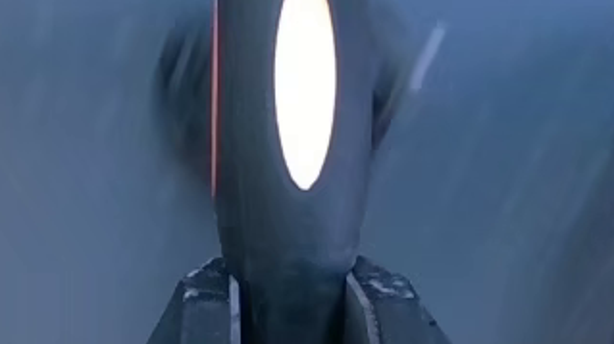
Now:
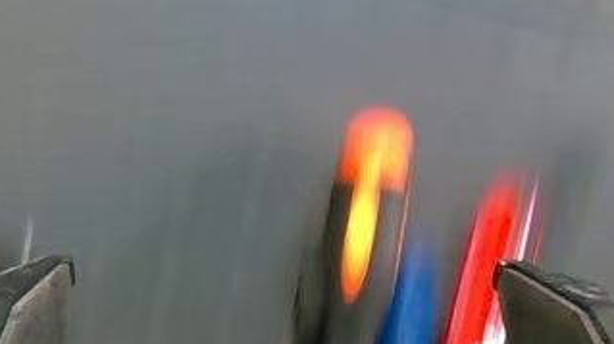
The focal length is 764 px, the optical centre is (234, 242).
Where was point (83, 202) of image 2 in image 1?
out of view
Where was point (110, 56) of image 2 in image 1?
out of view
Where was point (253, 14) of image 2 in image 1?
out of view
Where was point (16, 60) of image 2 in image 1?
out of view
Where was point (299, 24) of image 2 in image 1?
out of view
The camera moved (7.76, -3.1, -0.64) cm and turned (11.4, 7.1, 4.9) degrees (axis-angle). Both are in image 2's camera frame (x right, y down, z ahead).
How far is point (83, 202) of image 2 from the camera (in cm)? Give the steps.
In image 1: out of view, so can't triangulate
Depth by eye ≈ 24.9 cm
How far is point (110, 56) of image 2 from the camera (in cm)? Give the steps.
In image 1: out of view, so can't triangulate
Depth by eye ≈ 23.4 cm
